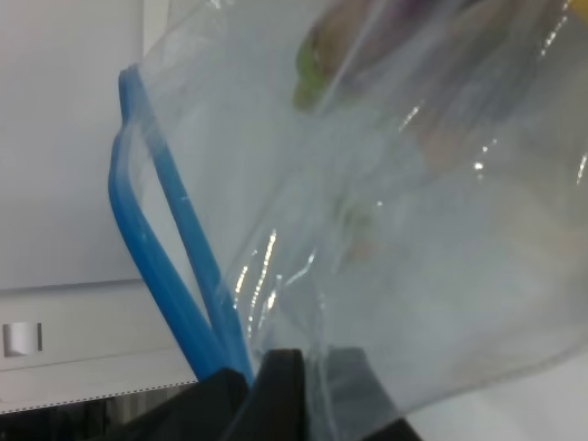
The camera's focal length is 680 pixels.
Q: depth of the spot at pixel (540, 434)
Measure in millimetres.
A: 107 millimetres
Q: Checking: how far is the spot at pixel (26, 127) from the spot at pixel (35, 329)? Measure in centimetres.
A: 70.4 centimetres
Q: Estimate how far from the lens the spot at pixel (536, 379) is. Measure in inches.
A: 4.2 inches
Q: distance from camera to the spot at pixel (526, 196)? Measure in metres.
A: 0.269 metres
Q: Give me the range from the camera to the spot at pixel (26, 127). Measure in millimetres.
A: 814 millimetres
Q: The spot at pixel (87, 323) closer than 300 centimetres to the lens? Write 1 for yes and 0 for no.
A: 1
